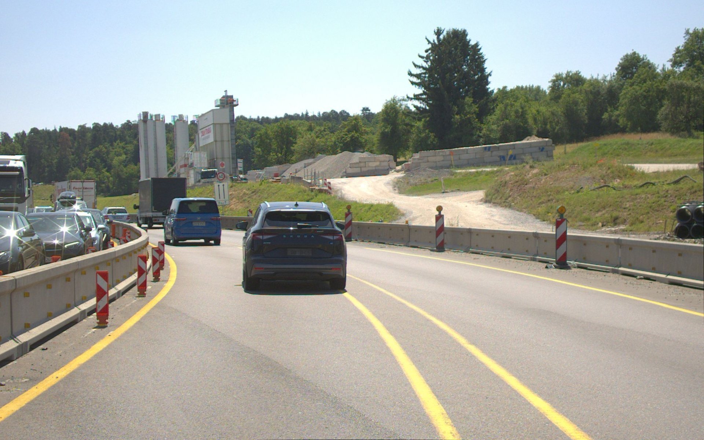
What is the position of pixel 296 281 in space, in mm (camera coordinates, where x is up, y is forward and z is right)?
(-1126, 21554, -917)

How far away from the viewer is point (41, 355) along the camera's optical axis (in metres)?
12.9

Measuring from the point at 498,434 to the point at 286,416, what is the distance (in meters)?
1.54

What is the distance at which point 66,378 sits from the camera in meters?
11.2

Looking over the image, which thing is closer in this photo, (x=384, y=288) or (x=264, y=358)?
(x=264, y=358)

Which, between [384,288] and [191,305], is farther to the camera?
[384,288]

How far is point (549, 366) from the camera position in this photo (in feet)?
39.5

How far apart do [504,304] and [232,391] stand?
946 cm

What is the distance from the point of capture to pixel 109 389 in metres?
10.5

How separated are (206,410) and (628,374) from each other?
14.0 ft

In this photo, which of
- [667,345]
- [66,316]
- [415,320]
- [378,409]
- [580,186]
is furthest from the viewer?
[580,186]

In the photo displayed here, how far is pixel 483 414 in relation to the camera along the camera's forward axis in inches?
365

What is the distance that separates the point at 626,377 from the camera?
11260 millimetres

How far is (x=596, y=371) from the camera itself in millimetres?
11551

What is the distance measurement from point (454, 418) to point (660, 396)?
202 centimetres

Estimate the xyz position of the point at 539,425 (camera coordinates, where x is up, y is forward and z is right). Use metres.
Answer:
(-1.46, 8.75, 1.32)

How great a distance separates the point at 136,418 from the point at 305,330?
6.31 m

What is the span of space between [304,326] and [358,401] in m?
6.01

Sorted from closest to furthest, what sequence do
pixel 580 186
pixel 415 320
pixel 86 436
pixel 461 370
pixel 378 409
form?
pixel 86 436 → pixel 378 409 → pixel 461 370 → pixel 415 320 → pixel 580 186

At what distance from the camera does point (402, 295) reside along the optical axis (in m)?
21.1

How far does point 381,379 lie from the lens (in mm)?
11149

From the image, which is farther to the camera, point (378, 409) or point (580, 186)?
point (580, 186)

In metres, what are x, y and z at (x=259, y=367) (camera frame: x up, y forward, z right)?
(-1.42, 11.82, -0.85)
